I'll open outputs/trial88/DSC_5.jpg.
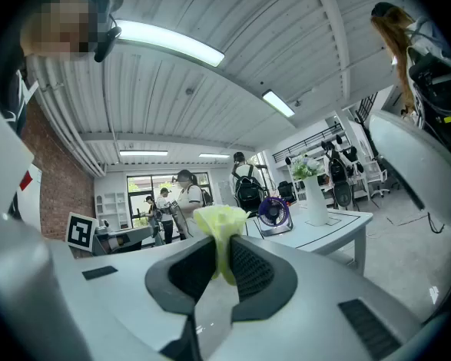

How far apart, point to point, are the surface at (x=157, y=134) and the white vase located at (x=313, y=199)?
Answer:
3.16 meters
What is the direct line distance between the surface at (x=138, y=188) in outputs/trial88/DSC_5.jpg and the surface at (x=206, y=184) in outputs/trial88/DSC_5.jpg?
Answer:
2.77 meters
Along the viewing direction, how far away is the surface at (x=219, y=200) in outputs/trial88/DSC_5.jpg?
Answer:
5.06 meters
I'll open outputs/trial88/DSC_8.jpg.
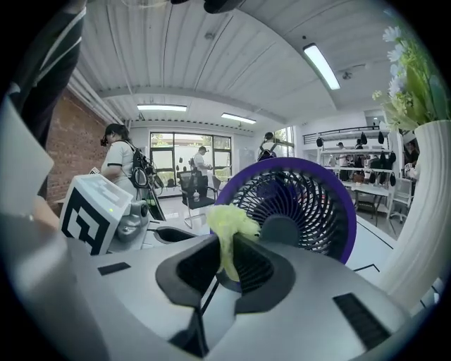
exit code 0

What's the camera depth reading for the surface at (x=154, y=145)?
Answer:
3.51 meters
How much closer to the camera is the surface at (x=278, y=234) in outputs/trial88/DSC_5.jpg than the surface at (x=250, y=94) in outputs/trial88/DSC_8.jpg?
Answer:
1.67 meters
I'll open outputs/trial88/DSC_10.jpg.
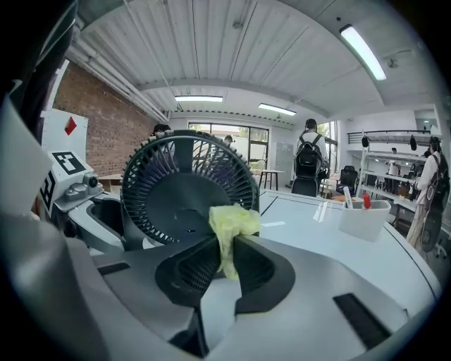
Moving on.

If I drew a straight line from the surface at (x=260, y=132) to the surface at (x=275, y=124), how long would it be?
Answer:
0.77 meters
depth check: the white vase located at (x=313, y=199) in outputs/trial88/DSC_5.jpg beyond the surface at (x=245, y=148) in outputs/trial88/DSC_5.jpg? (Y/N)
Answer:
N
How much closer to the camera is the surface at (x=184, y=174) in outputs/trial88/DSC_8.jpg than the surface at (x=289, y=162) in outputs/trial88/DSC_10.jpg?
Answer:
2.18 meters
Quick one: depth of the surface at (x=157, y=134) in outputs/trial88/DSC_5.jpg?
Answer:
2.48 meters
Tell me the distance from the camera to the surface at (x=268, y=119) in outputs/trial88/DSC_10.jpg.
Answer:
3.97 meters
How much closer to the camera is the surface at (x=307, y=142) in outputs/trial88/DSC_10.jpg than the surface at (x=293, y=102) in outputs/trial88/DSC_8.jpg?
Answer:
1.25 meters
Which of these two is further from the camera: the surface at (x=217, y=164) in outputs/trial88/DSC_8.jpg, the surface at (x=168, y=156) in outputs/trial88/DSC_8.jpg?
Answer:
the surface at (x=217, y=164) in outputs/trial88/DSC_8.jpg
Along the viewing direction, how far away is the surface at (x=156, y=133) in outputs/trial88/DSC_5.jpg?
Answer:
2.45 meters
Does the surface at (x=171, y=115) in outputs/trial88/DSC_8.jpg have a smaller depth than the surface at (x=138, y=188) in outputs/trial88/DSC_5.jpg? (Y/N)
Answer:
Y
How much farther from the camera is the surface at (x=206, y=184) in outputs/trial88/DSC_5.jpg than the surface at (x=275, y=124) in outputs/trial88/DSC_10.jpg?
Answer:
1.12 meters
